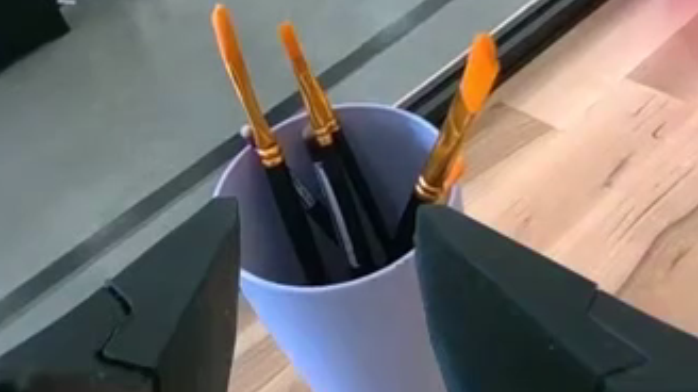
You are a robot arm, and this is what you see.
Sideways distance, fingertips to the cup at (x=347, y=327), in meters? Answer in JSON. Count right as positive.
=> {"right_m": 0.013}
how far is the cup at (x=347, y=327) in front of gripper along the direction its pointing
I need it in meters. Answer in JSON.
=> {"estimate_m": 0.066}
